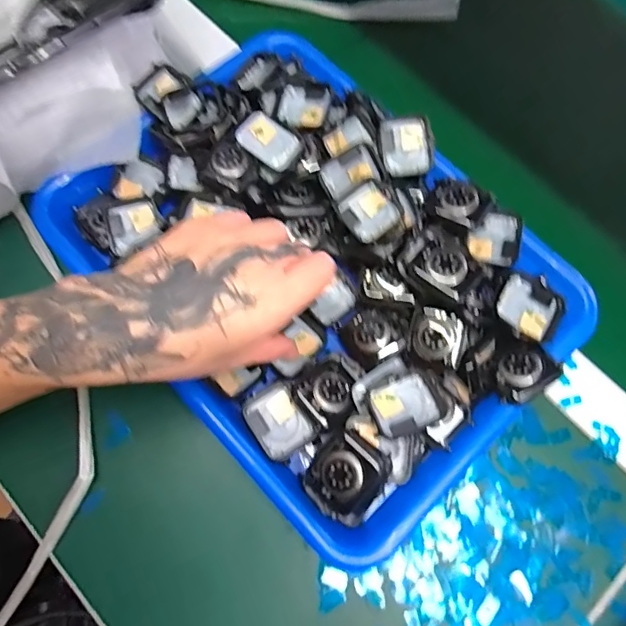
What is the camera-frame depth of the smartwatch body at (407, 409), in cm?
30.2
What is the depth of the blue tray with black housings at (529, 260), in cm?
34.3
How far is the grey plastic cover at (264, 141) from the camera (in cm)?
34.1
